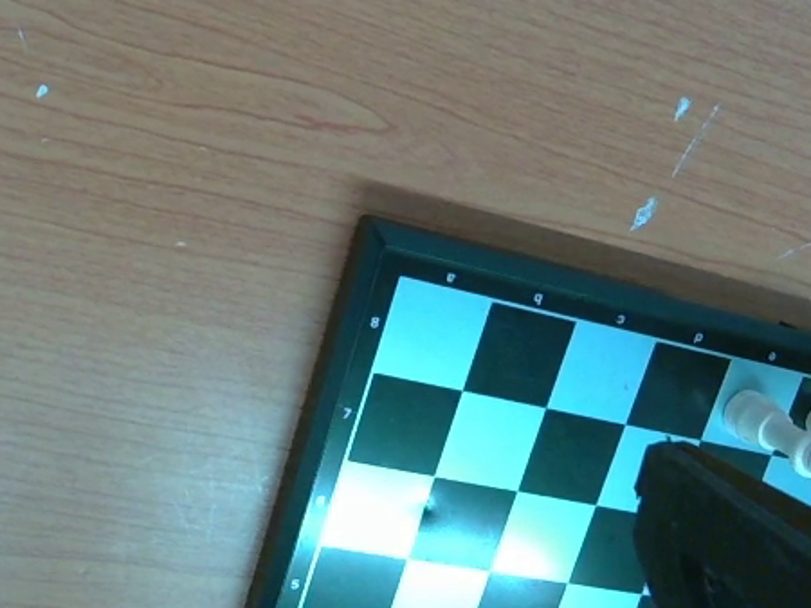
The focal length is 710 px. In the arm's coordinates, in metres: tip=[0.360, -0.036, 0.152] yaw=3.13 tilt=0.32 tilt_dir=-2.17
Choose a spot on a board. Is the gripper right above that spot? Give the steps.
Board: pixel (496, 390)
Where the gripper would land: (236, 267)
Error right in the image ≈ 0.083 m
Error up in the image ≈ -0.042 m
Image right, in the arm's axes = (cos(yaw), sin(yaw)) = (cos(3.13), sin(3.13)) = (-1.000, 0.012)
Image up, in the arm's axes = (-sin(yaw), cos(yaw)) = (-0.012, -1.000)
Move = error right × image right + error up × image up = 0.083 × (-1.000, 0.012) + (-0.042) × (-0.012, -1.000) = (-0.082, 0.043) m
Target = tip + move = (0.360, -0.036) + (-0.082, 0.043) = (0.278, 0.007) m
Distance to move = √((-0.082)² + 0.043²) = 0.093 m
Lined up (within 0.02 m)? 0.093 ≥ 0.02, so no
